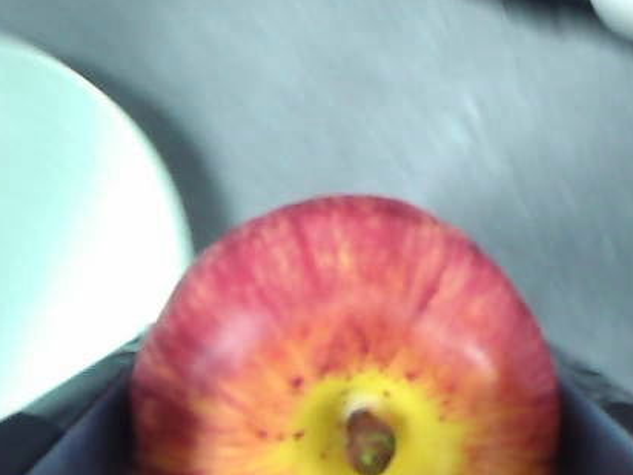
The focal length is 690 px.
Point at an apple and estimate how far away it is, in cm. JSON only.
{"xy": [344, 369], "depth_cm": 9.4}
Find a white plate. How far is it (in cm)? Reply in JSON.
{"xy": [16, 231], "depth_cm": 26.0}
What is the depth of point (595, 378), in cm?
11.3
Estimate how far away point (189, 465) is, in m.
0.095
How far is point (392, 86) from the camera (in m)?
0.262
